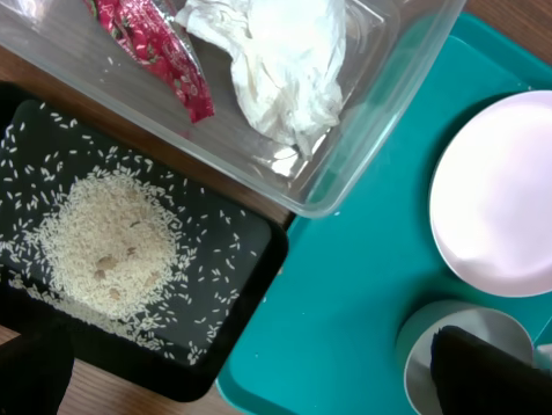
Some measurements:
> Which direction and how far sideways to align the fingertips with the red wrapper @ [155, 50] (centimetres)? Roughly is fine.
That's 8 cm left.
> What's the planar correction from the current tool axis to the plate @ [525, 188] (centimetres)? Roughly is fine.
The gripper should go 26 cm right and 7 cm down.
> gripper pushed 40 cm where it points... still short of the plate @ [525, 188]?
no
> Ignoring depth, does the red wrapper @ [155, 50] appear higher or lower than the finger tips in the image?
The red wrapper @ [155, 50] is higher in the image.
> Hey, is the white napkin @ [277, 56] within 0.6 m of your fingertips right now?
yes
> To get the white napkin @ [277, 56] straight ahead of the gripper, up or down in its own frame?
The gripper should go up.
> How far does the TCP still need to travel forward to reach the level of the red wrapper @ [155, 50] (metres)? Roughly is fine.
About 0.24 m, forward only.
